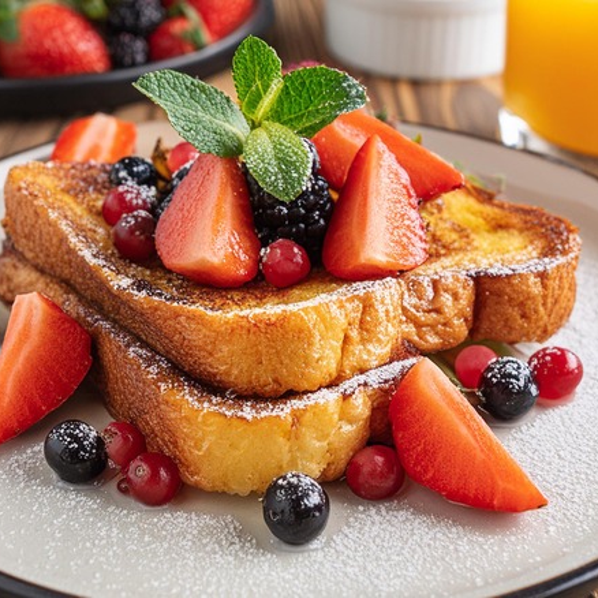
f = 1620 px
Can you tell whether the blueberry at (x=295, y=508) is broader than 2.4 centimetres?

No

Say how far the blueberry at (x=295, y=508) is from the blackberry at (x=292, y=215). No need to be exact. Say it as you would aloud.

Six centimetres

How do the french toast slice at (x=309, y=314) and the mint sprig at (x=257, y=112) compare in size? Which is bigger?

The french toast slice

Need depth of the blueberry at (x=295, y=508) from the camera. No need to be exact. Say it as you would aloud.

Twenty-nine centimetres

